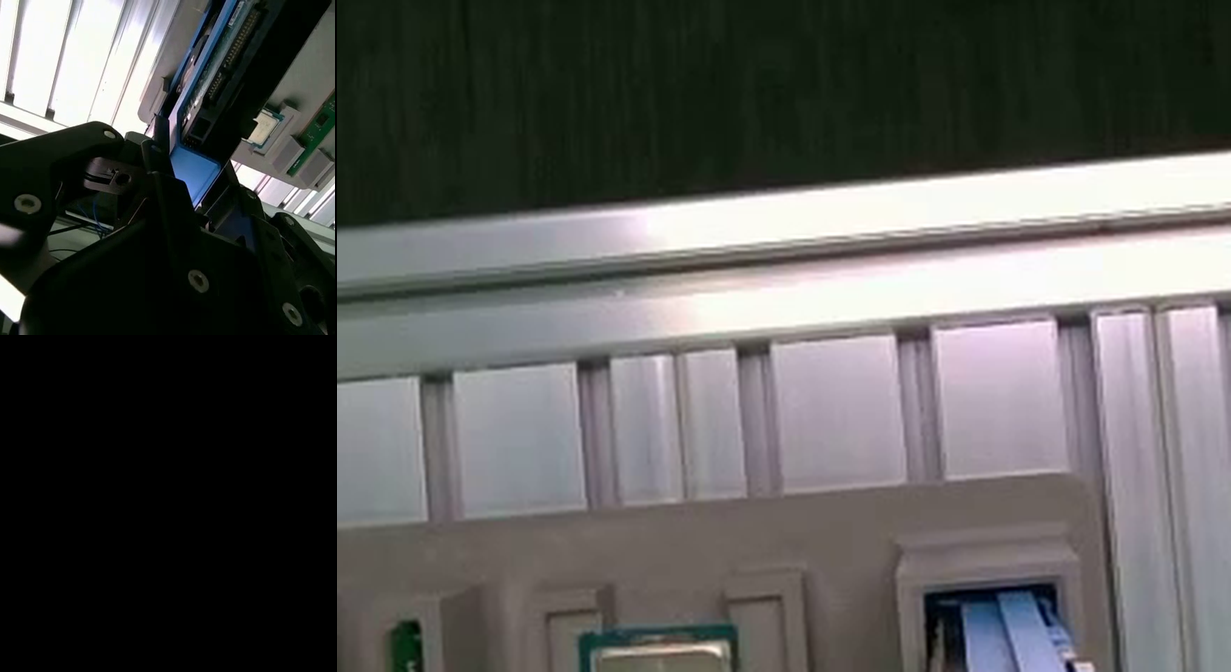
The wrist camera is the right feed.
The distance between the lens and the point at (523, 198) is 44.9 inches.
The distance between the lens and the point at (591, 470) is 11.3 inches.
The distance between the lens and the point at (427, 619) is 10.3 inches.
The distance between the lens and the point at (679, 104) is 44.0 inches.
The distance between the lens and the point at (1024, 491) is 10.4 inches.
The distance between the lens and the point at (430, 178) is 45.5 inches.
